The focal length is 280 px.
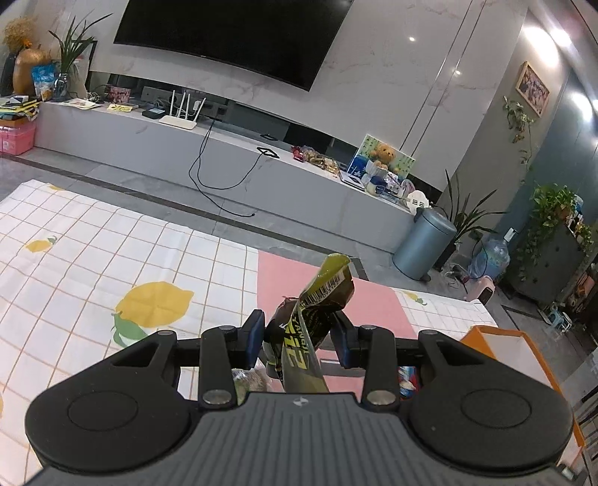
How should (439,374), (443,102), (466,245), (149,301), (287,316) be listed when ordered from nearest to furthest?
(439,374)
(287,316)
(149,301)
(443,102)
(466,245)

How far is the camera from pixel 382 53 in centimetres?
129.1

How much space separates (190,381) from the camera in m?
0.25

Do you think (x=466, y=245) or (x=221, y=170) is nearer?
(x=221, y=170)

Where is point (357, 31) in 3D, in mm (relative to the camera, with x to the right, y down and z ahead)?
(326, -1248, 1212)

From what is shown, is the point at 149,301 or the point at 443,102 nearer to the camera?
the point at 149,301

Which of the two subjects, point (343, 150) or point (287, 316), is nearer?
point (287, 316)

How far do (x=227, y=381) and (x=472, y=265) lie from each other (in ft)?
8.66

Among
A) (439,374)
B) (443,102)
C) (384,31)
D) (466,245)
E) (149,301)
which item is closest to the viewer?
(439,374)

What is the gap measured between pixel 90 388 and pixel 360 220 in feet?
5.35

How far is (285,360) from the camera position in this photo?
0.12 m

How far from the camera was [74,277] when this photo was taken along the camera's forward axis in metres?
0.27

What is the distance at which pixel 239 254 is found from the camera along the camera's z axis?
462mm

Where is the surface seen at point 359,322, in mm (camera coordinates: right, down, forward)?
(96, 117, 441)

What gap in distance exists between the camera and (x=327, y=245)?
1.52m

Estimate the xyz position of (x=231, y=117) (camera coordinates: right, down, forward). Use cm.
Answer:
(-39.8, -76.0, 144.4)

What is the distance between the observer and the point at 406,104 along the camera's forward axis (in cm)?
148.4

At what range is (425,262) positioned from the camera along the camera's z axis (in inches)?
61.71

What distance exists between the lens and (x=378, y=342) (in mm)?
92

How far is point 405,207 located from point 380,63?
907 millimetres

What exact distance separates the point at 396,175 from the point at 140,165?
156.1cm

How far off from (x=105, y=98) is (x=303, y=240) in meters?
1.57

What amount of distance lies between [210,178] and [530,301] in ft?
12.11
